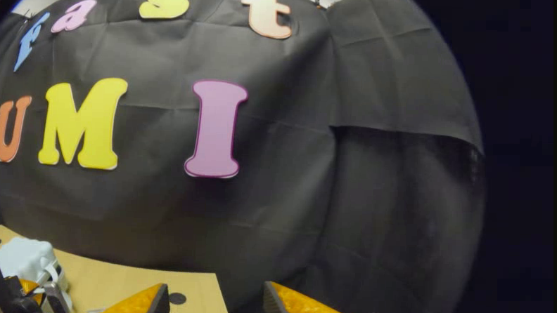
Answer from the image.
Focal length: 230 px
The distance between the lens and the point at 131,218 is 57.3 centimeters.
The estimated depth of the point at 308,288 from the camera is 79.8 centimeters.
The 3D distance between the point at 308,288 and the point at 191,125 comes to 82.1 centimeters.
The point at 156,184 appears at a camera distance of 59.6 centimeters.
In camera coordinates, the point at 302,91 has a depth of 83.4 centimeters.
